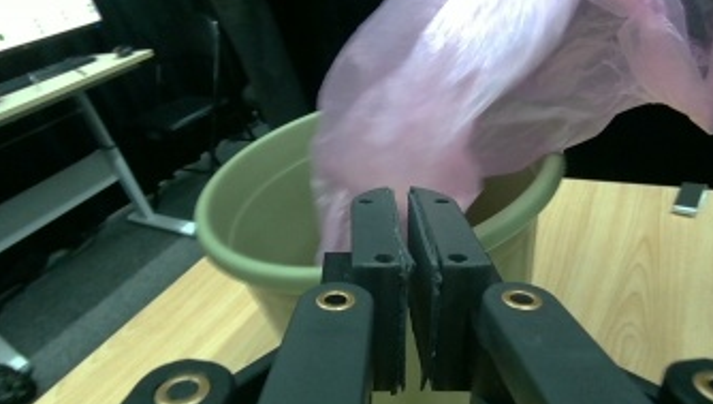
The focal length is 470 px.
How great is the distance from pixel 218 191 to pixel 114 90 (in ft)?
6.841

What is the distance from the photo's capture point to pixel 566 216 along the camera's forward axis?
1.612 feet

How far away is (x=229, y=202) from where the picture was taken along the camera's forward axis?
30.9 centimetres

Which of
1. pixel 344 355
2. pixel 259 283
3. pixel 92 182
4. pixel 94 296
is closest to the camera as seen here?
pixel 344 355

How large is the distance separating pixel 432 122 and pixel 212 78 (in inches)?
83.38

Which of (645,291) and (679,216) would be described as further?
(679,216)

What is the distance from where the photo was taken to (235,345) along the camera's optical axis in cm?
45.3

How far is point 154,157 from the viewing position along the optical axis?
2268 mm

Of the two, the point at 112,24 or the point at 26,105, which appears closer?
the point at 26,105

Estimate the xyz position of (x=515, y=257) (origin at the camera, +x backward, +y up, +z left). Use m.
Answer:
(-0.232, -0.028, -0.080)

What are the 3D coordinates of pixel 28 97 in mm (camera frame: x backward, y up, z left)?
(-1390, 309, 971)

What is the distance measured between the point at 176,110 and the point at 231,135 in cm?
41.7

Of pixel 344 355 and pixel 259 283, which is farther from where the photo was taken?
pixel 259 283

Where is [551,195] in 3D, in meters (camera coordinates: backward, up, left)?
(-0.216, 0.003, -0.091)

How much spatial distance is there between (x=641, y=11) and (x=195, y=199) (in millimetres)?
2276

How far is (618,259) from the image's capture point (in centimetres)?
42.5

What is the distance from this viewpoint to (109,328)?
1574mm

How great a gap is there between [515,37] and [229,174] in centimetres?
22.9

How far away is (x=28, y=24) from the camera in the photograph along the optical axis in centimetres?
170.8

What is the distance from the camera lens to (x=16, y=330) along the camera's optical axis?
5.521 ft

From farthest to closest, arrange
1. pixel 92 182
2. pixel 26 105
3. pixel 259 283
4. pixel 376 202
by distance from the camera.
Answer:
pixel 92 182
pixel 26 105
pixel 259 283
pixel 376 202

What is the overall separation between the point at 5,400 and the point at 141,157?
3.941ft

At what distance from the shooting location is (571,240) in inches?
18.20
